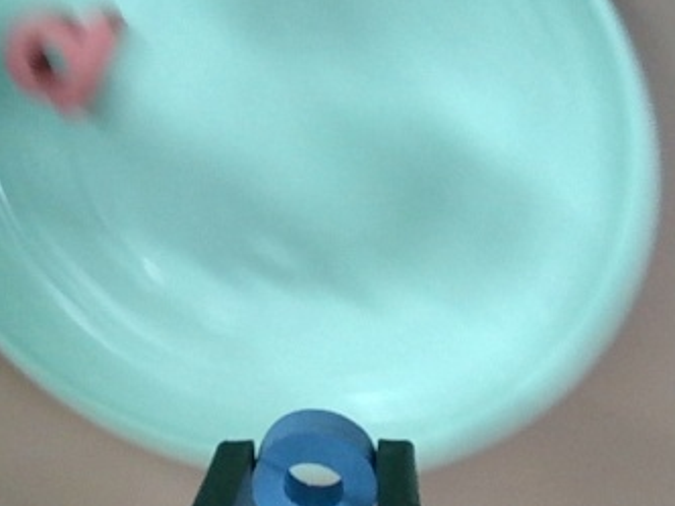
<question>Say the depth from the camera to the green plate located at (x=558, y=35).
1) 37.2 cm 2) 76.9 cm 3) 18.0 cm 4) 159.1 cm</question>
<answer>3)</answer>
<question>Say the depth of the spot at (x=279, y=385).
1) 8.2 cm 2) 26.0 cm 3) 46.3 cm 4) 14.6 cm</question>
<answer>2)</answer>
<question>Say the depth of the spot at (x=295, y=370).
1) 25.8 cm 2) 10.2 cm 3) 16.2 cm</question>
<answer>1)</answer>
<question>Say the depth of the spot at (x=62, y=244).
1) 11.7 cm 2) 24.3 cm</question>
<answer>2)</answer>
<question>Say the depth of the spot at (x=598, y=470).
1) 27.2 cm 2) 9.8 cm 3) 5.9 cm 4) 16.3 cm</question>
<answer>1)</answer>
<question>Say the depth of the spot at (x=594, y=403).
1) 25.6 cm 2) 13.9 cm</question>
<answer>1)</answer>
